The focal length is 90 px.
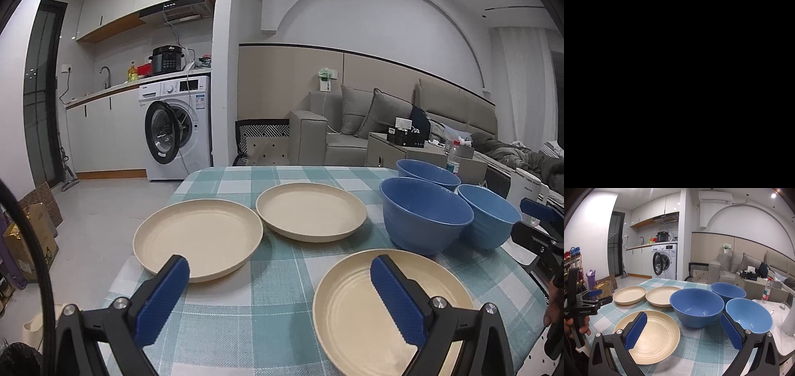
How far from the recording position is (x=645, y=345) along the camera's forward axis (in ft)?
0.594

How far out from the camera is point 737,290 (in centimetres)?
37.8

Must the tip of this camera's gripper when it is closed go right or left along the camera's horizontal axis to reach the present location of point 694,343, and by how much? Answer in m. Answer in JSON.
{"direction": "right", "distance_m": 0.029}

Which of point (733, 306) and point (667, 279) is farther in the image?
point (667, 279)

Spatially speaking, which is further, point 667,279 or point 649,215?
point 649,215

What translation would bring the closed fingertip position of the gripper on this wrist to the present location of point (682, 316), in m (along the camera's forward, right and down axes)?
(0.083, -0.004, 0.034)

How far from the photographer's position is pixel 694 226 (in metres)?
1.817

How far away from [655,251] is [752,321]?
1.951 metres

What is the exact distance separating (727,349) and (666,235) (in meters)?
2.112

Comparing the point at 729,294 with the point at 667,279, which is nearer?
the point at 729,294

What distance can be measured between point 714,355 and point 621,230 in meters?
3.175

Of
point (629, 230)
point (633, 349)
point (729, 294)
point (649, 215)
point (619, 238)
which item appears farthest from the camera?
point (629, 230)

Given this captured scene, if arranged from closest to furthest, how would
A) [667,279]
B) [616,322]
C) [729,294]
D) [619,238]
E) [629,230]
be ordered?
[616,322] → [729,294] → [667,279] → [619,238] → [629,230]

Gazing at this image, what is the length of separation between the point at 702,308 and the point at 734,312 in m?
0.119

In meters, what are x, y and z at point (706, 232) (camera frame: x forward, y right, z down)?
(1.758, 0.549, -1.322)

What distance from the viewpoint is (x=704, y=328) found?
0.262m

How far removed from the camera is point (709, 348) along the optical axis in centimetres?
18.8

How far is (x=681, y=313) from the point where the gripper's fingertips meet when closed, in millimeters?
79

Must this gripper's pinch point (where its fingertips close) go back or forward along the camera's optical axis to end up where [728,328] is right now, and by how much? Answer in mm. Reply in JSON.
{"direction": "back", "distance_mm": 47}

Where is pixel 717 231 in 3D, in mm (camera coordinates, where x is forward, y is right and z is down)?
(1679, 819, -1357)

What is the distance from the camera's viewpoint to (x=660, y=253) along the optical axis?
171.1cm

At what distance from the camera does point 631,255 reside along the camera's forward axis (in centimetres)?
217.6

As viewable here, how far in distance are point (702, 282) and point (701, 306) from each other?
176.0 centimetres

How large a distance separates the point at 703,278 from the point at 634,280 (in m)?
1.804

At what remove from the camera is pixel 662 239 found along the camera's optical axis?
171.2 centimetres

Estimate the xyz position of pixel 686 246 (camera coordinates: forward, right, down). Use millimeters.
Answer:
(1721, 63, -881)

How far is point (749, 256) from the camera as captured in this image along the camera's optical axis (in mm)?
1163
